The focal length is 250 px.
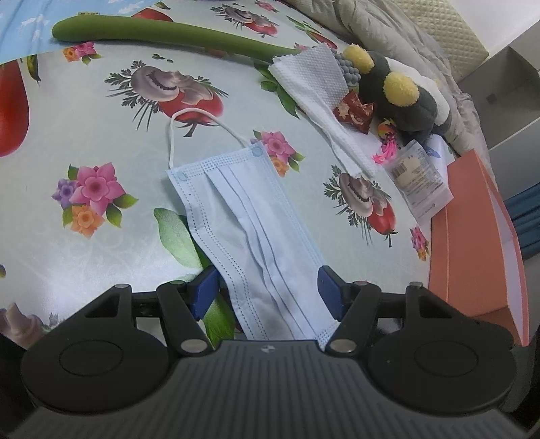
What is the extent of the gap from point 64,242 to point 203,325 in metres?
0.108

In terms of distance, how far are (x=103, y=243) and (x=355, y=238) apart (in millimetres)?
233

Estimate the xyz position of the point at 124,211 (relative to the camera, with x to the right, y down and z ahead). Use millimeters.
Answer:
(-101, -1, 156)

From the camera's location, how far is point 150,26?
20.7cm

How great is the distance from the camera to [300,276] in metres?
0.200

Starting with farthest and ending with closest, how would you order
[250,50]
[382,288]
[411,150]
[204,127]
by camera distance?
[411,150] > [250,50] > [382,288] > [204,127]

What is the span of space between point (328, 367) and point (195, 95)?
0.833 ft

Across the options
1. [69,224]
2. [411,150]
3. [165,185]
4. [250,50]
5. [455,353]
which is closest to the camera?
[455,353]

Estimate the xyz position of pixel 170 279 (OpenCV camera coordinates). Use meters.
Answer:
(-0.066, 0.044, 0.155)

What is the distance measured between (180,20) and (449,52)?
6.679 ft

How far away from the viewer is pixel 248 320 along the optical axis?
6.47 inches

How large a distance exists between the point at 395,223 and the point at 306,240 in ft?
0.532

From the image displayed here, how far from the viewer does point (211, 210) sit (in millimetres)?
186

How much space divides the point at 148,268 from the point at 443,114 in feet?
1.875

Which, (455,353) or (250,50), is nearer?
(455,353)

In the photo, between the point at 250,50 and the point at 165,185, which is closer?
the point at 165,185

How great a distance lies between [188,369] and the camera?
4.8 cm

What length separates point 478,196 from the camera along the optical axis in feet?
1.003

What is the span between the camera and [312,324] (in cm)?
18.7

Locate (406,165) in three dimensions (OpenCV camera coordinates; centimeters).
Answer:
(21.2, -7.4, 34.6)

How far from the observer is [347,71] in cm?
32.7

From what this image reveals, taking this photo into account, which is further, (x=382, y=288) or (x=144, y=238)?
(x=382, y=288)

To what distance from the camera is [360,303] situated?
0.082m
